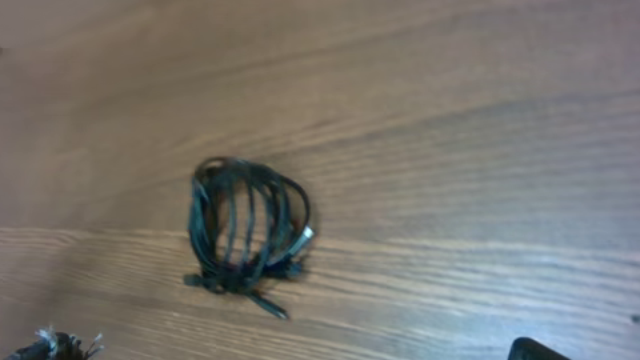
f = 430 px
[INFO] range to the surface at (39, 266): 53 cm.
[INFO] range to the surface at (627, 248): 28 cm.
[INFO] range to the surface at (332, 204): 39 cm.
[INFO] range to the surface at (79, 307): 47 cm.
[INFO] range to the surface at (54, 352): 8 cm.
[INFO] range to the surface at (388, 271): 34 cm.
